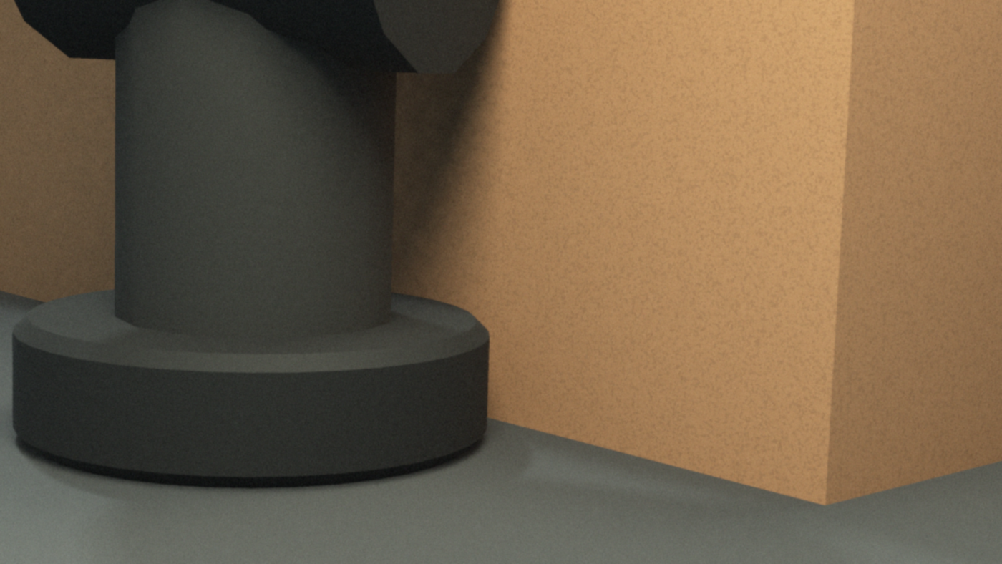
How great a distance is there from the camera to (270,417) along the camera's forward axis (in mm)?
465

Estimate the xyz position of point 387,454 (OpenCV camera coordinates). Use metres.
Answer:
(-0.030, 0.045, 0.480)

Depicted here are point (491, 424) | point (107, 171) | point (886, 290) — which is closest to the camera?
point (886, 290)

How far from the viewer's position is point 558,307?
538 millimetres

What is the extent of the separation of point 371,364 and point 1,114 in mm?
363

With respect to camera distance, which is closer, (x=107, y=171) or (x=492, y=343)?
(x=492, y=343)

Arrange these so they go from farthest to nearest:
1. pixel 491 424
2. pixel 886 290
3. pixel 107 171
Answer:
pixel 107 171 > pixel 491 424 > pixel 886 290

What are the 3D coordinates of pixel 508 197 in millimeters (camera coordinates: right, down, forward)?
(2, -26, 551)

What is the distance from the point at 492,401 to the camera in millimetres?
563

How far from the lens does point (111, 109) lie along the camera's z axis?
712 millimetres

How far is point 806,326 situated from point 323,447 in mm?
128

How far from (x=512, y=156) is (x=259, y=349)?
11.5 cm

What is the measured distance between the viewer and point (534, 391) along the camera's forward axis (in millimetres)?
549

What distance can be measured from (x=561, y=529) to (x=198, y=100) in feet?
0.488

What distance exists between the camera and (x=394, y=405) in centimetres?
47.9

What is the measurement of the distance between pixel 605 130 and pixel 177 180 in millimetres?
121

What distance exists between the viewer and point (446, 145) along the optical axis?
22.44 inches

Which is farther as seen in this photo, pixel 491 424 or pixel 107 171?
pixel 107 171

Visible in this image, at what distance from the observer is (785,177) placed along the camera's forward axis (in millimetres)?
474

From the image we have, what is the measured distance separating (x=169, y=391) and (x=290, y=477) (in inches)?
1.49

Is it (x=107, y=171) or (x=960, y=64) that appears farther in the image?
(x=107, y=171)

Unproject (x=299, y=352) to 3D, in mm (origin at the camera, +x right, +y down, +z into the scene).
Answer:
(-52, 18, 470)

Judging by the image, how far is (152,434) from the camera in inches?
18.35
